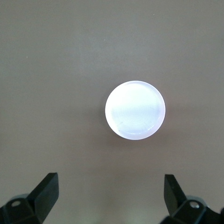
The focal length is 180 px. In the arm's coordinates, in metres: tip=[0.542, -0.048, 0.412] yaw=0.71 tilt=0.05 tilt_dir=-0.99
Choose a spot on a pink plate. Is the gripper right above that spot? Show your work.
Pink plate: at (135, 110)
Where the gripper would land: (120, 110)
Offset right in the image: about 0.046 m
Offset up in the image: about 0.000 m
Image right, in the arm's axes = (cos(yaw), sin(yaw)) = (cos(0.71), sin(0.71)) = (0.758, 0.652)
Image up, in the arm's axes = (-sin(yaw), cos(yaw)) = (-0.652, 0.758)
Move = offset right * image right + offset up * image up = 0.046 * (0.758, 0.652) + 0.000 * (-0.652, 0.758) = (0.035, 0.030) m
Goal = tip + move = (0.542, -0.048) + (0.035, 0.030) = (0.577, -0.018) m
Length of the move = sqrt(0.035^2 + 0.030^2) = 0.046 m
Lined up (within 0.02 m)? 0.046 >= 0.02, so no
